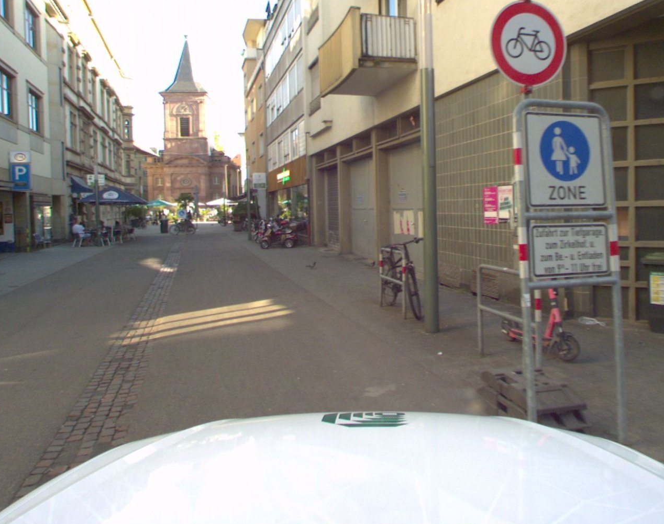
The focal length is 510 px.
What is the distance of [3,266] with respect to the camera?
16.5 meters

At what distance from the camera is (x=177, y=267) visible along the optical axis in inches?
635

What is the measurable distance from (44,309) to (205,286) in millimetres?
3195

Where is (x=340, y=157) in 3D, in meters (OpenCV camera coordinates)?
(0.33, -3.50, 16.76)

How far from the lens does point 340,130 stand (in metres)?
16.1

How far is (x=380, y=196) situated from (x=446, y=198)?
4137mm

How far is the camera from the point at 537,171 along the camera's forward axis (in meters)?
3.08

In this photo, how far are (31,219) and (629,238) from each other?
23468mm

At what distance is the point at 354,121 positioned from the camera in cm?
1467

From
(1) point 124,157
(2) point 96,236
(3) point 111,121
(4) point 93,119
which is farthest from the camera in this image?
(1) point 124,157

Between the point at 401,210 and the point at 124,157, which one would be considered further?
the point at 124,157

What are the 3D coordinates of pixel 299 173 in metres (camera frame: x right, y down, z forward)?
(-1.40, -3.92, 22.41)

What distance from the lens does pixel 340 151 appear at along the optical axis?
55.1 ft

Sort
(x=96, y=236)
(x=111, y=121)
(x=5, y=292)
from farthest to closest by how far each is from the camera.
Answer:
(x=111, y=121) → (x=96, y=236) → (x=5, y=292)

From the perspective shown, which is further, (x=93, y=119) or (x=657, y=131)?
(x=93, y=119)

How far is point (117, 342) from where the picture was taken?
6.64 meters

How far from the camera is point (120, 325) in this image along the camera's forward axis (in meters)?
7.56

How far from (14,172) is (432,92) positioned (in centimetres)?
1942

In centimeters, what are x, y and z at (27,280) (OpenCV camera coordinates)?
(-746, 39, 1299)

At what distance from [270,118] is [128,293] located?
2231 centimetres

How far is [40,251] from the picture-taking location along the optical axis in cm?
2301

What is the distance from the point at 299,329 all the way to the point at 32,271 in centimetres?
1140

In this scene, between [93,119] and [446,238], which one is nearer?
[446,238]
